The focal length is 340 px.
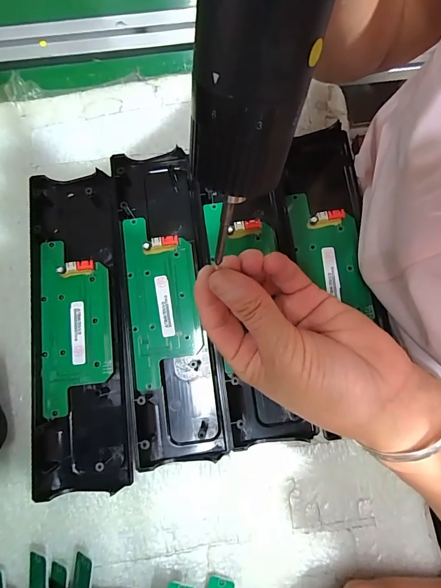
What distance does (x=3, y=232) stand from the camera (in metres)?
0.293

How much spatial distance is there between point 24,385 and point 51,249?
0.363 feet

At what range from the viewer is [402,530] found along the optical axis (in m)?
0.251

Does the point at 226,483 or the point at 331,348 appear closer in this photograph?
the point at 331,348

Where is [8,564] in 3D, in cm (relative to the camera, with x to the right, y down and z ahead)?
(-15.5, 19.7, 25.0)

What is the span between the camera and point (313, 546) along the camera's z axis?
0.252m

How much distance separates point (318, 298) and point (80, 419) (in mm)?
202

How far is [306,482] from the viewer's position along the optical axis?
25.9cm

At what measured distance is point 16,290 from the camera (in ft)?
0.928

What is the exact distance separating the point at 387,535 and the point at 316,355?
0.622 feet

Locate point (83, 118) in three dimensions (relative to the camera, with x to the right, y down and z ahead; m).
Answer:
(-0.125, -0.160, 0.310)

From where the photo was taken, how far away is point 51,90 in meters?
0.322

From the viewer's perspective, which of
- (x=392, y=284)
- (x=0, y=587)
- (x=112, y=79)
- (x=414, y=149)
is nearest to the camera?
(x=414, y=149)

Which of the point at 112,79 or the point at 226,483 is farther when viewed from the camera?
the point at 112,79

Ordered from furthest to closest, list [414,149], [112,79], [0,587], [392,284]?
[112,79] > [0,587] > [392,284] > [414,149]

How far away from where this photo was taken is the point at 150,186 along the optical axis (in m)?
0.300

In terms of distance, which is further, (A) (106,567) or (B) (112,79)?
(B) (112,79)

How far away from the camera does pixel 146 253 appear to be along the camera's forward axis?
278mm

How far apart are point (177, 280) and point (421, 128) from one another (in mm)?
187

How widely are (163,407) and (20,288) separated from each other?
0.154 metres

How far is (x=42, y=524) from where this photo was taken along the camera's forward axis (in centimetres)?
25.5

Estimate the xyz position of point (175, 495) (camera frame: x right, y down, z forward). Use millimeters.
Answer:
(-34, 152, 257)

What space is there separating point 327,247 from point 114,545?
281 millimetres
